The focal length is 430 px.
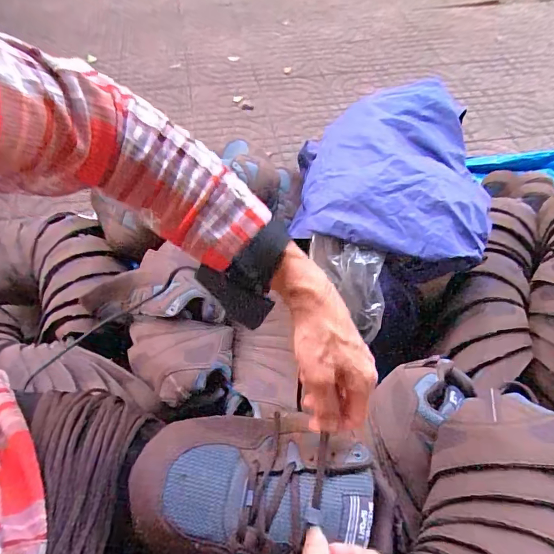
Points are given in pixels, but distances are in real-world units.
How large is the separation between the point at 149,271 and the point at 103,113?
41.8cm

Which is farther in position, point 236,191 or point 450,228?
point 450,228

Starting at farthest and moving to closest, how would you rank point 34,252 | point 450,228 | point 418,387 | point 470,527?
1. point 34,252
2. point 450,228
3. point 418,387
4. point 470,527

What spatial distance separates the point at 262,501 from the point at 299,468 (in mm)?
39

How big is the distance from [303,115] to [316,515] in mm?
1375

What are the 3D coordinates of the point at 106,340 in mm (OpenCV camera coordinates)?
(-278, 104, 697)

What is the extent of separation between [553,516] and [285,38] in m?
1.632

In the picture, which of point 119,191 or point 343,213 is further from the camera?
point 343,213

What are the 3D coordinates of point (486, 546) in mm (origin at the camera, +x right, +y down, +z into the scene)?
(175, 225, 356)

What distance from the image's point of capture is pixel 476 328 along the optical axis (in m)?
0.709

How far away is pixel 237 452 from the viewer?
1.159ft

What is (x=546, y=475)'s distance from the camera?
0.368 m

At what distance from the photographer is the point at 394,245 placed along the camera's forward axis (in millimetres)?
630

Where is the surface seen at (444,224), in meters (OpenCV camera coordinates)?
(0.246, -0.077, 0.626)

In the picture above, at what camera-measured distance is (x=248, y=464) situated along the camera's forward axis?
0.351m

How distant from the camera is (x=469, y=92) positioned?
5.319 feet

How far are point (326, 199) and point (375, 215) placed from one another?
82mm

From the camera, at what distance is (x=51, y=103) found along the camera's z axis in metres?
0.250

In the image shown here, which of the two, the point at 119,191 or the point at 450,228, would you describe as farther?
the point at 450,228

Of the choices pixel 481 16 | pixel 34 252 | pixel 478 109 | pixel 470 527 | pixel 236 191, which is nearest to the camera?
pixel 236 191

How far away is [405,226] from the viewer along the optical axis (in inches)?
24.91

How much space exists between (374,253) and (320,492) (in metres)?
0.380

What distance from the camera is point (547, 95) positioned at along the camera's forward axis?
1.711m
